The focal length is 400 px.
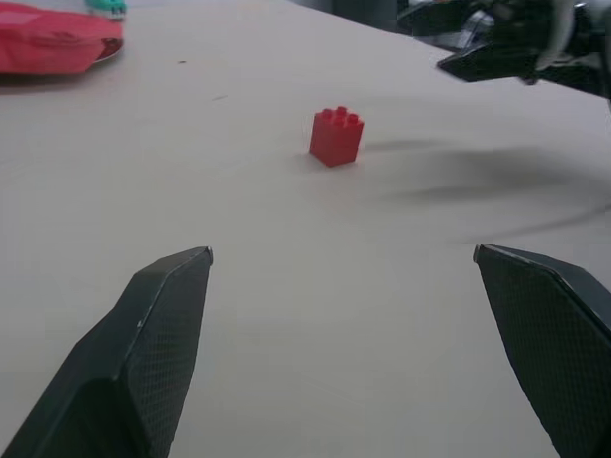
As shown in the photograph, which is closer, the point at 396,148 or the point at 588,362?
the point at 588,362

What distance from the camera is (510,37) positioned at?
29.7cm

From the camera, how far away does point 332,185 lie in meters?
0.284

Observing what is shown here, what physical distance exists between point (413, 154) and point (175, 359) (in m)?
0.298

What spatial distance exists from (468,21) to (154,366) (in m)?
0.360

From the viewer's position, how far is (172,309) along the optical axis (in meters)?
0.072

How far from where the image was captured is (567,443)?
6.7 cm

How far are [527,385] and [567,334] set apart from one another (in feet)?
0.053

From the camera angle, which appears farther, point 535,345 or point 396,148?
point 396,148

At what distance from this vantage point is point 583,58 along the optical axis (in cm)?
30.2

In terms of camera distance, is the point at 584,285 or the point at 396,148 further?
the point at 396,148

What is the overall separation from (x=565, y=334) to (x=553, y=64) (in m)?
0.320

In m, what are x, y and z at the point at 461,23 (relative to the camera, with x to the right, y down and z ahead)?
(0.131, -0.173, 0.329)

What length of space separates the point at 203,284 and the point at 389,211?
0.639ft

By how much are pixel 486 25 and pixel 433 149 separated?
10.2cm

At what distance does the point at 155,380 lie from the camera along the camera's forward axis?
0.064 metres

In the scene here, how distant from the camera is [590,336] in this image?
0.063 meters

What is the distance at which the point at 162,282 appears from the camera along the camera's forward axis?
70mm

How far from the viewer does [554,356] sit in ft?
0.233

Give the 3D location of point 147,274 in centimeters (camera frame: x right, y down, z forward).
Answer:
(-2.9, 0.8, 7.3)

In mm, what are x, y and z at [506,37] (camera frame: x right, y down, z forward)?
(153, -146, 298)

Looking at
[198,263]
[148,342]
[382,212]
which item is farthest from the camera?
[382,212]

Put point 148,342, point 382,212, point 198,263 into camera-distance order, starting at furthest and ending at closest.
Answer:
point 382,212, point 198,263, point 148,342
